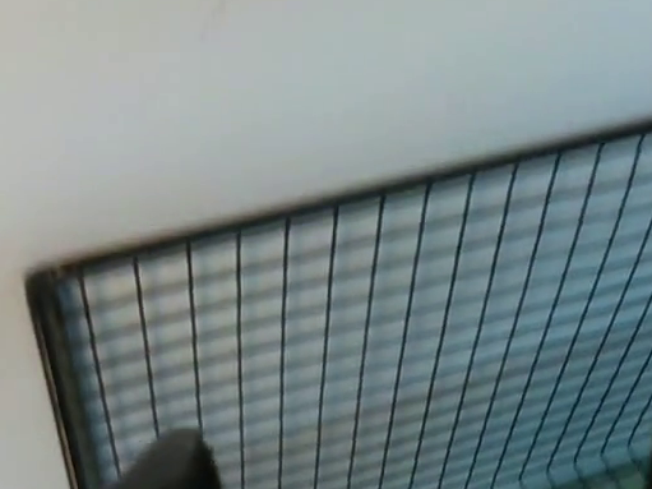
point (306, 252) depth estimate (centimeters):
32.1
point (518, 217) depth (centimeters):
34.3
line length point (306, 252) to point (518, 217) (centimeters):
6.8
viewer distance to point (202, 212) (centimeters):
29.8
